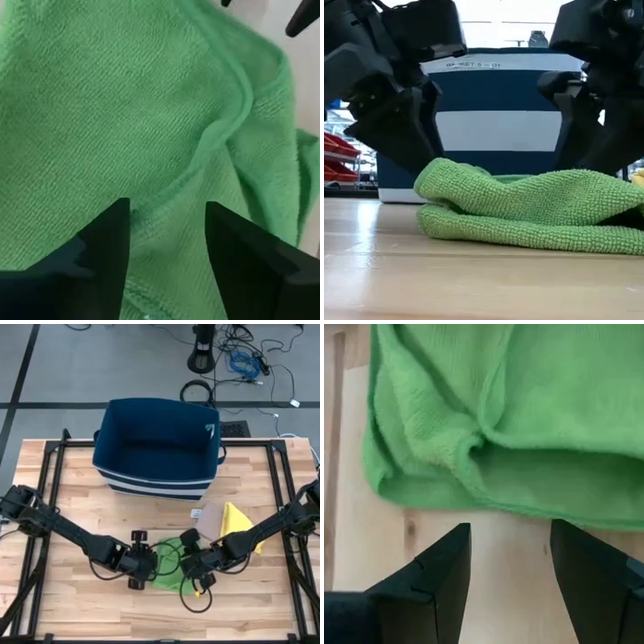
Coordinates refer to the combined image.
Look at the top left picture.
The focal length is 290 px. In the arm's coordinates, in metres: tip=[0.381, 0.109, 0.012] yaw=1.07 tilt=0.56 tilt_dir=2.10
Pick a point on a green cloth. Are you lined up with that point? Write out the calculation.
Green cloth: pixel (96, 133)
Going straight down, the gripper lands at: (159, 208)
Offset right in the image ~ -0.024 m
Offset up in the image ~ 0.032 m
Image right, in the arm's axes = (cos(yaw), sin(yaw)) = (cos(1.07), sin(1.07)) = (0.480, 0.877)
Image up, in the arm's axes = (-sin(yaw), cos(yaw)) = (-0.877, 0.480)
Move = offset right * image right + offset up * image up = -0.024 * (0.480, 0.877) + 0.032 * (-0.877, 0.480) = (-0.040, -0.006) m
New position = tip + move = (0.381, 0.109) + (-0.040, -0.006) = (0.341, 0.103) m
Length of the move = sqrt((-0.040)**2 + (-0.006)**2) = 0.040 m
Lined up (within 0.02 m)? 0.040 >= 0.02, so no
